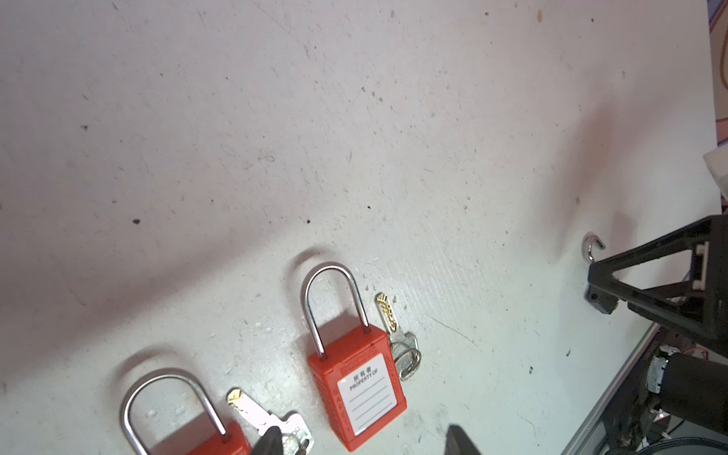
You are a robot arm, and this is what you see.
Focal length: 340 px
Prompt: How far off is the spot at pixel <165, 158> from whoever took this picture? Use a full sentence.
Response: The distance between the camera and the spot at pixel <165, 158> comes out to 0.140 m.

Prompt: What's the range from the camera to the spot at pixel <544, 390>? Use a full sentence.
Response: In this image, the depth of the spot at pixel <544, 390> is roughly 0.279 m.

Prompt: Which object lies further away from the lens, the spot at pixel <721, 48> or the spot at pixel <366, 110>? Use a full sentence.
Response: Out of the spot at pixel <721, 48> and the spot at pixel <366, 110>, the one further from the camera is the spot at pixel <721, 48>.

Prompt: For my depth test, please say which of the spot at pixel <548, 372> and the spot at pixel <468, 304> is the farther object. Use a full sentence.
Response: Between the spot at pixel <548, 372> and the spot at pixel <468, 304>, the greater distance from the camera belongs to the spot at pixel <548, 372>.

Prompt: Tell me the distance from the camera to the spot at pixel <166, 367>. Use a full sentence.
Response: In this image, the depth of the spot at pixel <166, 367> is roughly 0.140 m.

